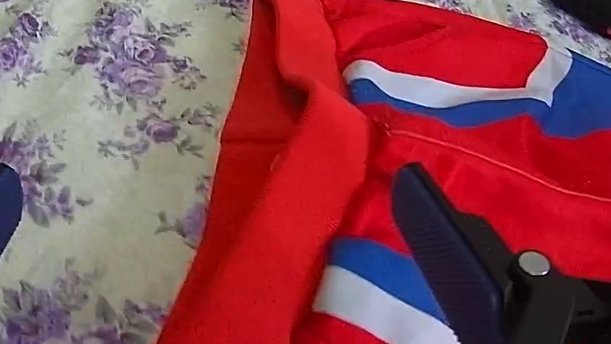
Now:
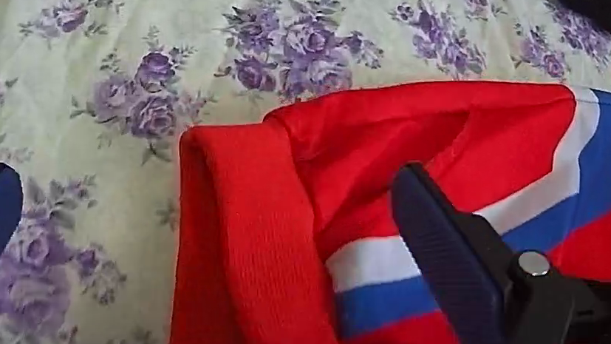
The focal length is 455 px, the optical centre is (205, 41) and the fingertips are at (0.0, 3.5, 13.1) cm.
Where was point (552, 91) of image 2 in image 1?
[526, 35]
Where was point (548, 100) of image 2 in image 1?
[521, 39]
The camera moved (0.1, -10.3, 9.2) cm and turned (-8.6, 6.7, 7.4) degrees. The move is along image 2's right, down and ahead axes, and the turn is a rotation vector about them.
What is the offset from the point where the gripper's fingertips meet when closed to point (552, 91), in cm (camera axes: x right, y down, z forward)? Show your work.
In image 1: (526, 35)
Lens distortion: too large to triangulate
Estimated depth ≈ 20.0 cm
Right of the camera ≈ 19.5 cm
Down from the camera ≈ 2.8 cm
From the fingertips = (right, down, depth) - fingertips = (19.5, 2.8, 20.0) - (0.0, 3.5, 13.1) = (19.5, -0.7, 6.9) cm
If I closed now, would that point be between the fingertips? no
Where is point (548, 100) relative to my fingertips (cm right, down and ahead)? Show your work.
In image 1: (521, 39)
Lens distortion: too large to triangulate
Estimated depth ≈ 19.5 cm
Right of the camera ≈ 18.8 cm
Down from the camera ≈ 3.2 cm
From the fingertips = (right, down, depth) - fingertips = (18.8, 3.2, 19.5) - (0.0, 3.5, 13.1) = (18.8, -0.3, 6.4) cm
If I closed now, would that point be between the fingertips? no
